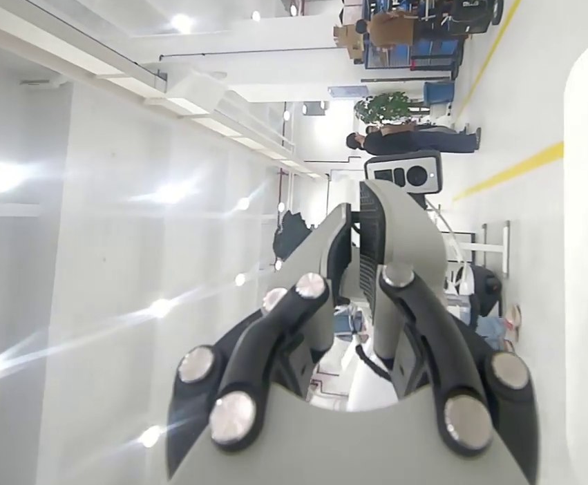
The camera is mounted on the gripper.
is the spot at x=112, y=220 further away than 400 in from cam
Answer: no
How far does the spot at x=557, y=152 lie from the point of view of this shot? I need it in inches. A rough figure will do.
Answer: around 59 in
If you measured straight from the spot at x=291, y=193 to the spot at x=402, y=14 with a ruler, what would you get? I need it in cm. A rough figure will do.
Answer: around 518 cm
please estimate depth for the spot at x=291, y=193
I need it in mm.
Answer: around 8278 mm
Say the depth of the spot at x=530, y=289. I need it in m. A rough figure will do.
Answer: around 1.90 m
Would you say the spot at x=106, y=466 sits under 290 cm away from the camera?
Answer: no
